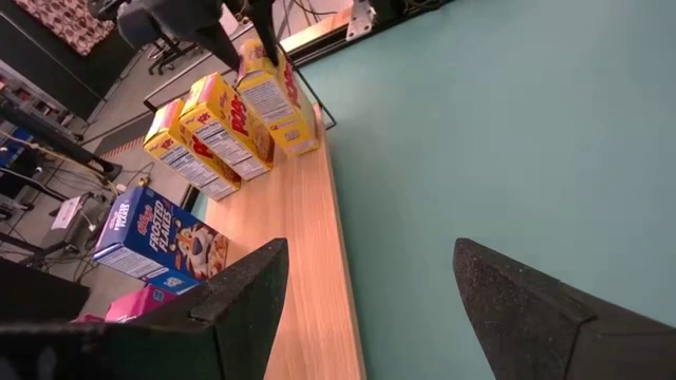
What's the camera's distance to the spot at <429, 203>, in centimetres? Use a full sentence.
The camera is separated from the spot at <429, 203> by 35 cm.
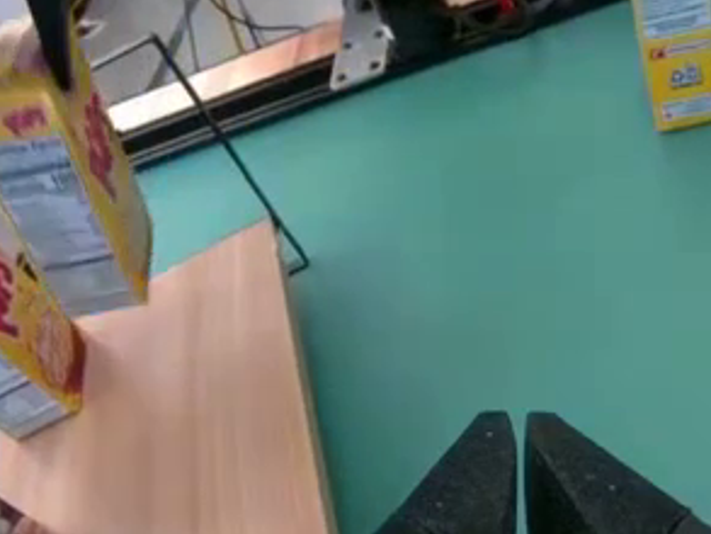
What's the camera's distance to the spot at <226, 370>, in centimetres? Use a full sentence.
The camera is separated from the spot at <226, 370> by 43 cm.
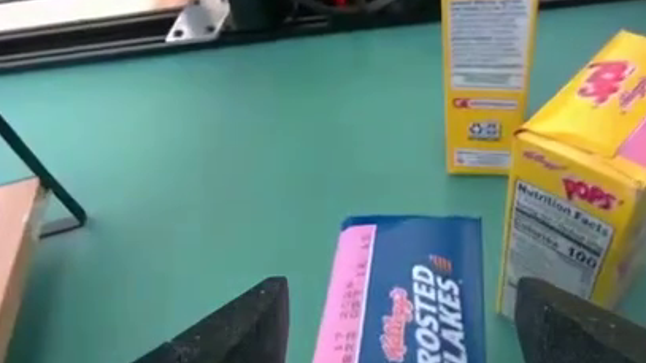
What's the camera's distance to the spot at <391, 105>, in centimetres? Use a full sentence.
The camera is separated from the spot at <391, 105> by 37 cm.
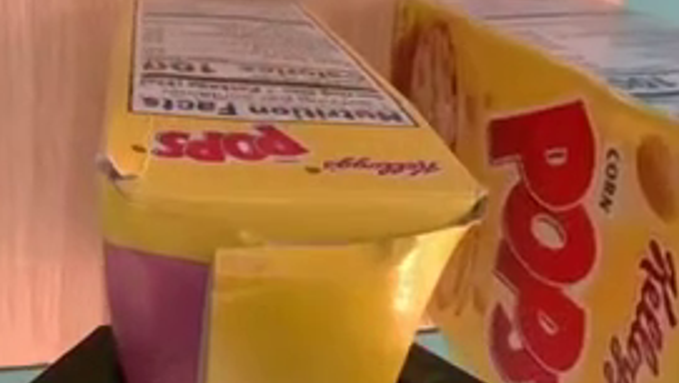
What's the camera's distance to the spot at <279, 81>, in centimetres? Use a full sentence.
The camera is separated from the spot at <279, 81> by 13 cm.
